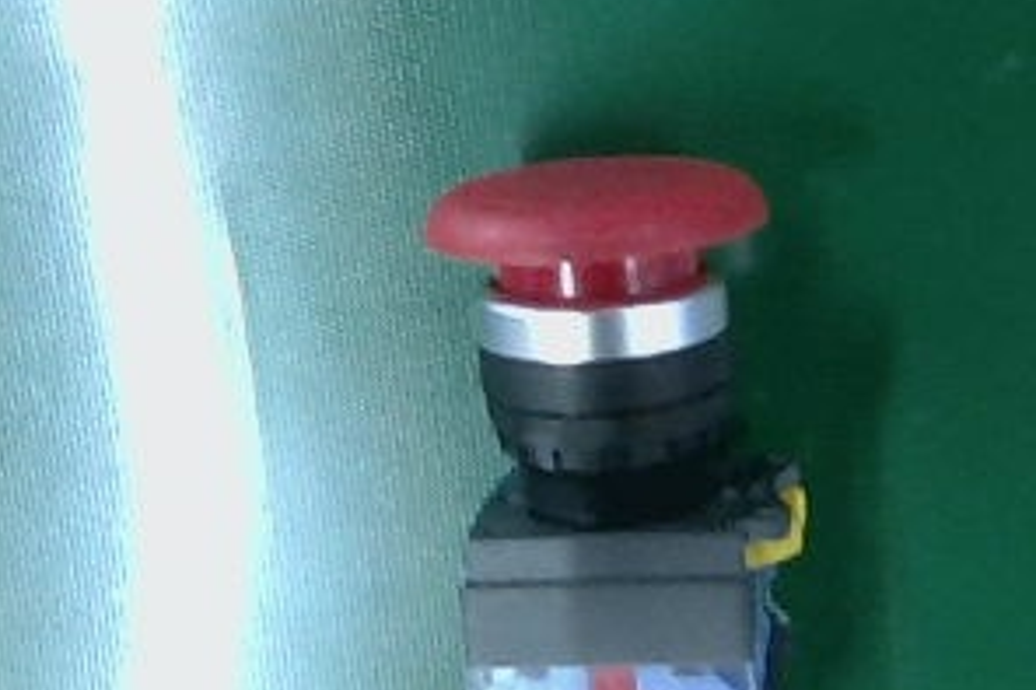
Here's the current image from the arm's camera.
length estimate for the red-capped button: 38 millimetres.
